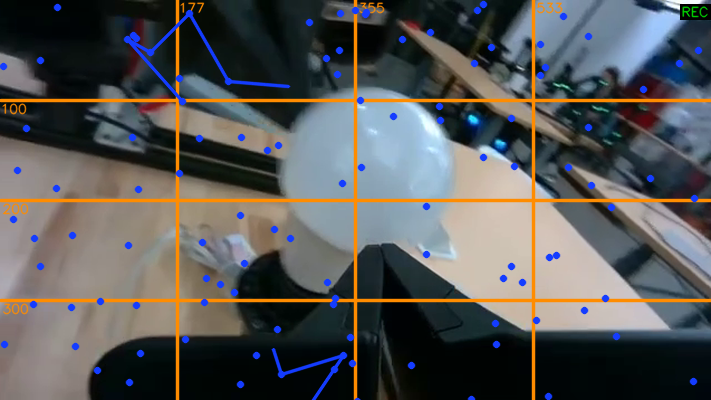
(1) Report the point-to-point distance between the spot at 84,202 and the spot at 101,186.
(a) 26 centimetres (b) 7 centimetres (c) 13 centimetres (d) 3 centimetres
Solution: d
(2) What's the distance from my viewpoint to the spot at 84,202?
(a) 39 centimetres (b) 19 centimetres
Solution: a
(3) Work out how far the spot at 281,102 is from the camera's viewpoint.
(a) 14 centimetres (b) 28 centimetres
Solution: a
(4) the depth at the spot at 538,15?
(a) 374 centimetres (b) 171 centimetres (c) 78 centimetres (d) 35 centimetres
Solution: a
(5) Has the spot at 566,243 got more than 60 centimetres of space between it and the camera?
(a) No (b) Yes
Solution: b
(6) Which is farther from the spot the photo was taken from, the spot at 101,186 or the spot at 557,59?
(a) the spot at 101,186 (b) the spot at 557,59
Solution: b
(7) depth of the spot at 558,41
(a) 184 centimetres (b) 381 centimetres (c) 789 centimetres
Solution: b
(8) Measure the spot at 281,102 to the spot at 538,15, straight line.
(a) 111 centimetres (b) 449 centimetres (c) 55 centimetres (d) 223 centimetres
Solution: b
